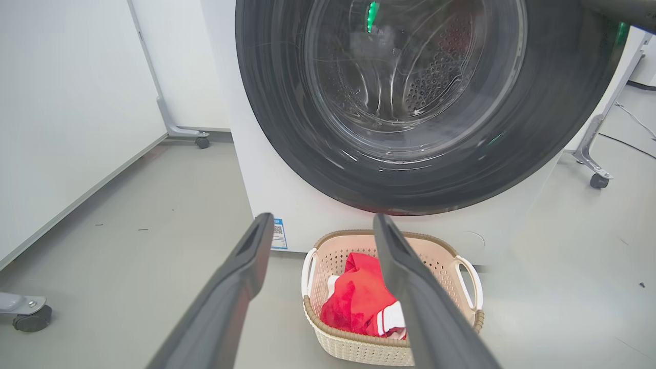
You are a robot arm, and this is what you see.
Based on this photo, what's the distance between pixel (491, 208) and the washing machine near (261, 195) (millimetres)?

440

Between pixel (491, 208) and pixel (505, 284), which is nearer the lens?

pixel (491, 208)

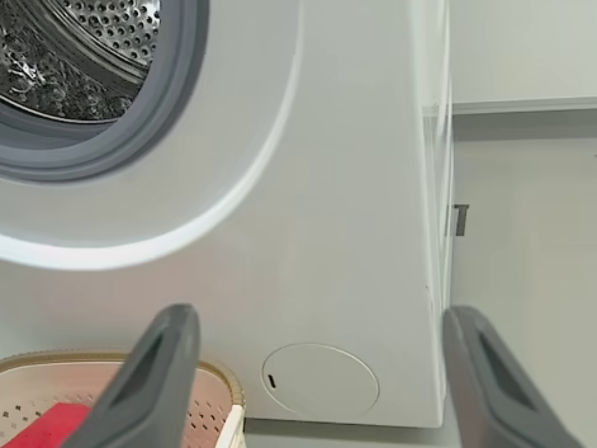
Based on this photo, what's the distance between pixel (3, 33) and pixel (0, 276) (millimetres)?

293

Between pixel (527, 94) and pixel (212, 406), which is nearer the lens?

pixel (212, 406)

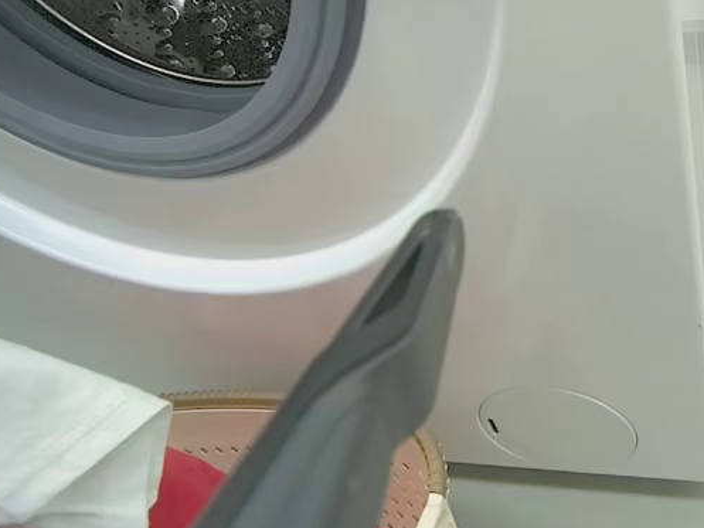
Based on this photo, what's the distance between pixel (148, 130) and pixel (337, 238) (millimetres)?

116

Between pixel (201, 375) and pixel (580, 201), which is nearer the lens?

pixel (580, 201)

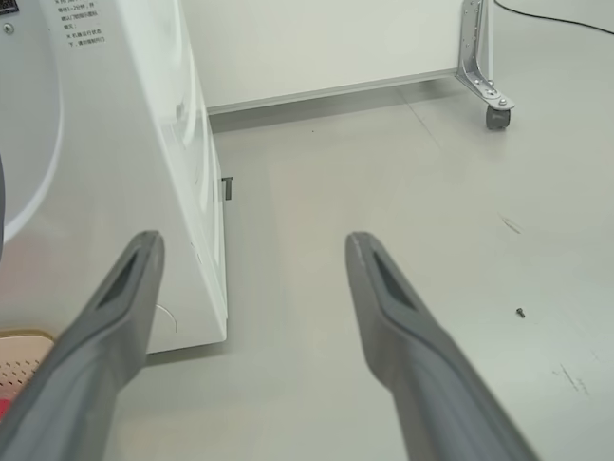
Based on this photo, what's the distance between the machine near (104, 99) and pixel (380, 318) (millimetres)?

330

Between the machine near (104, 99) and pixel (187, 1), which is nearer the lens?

machine near (104, 99)

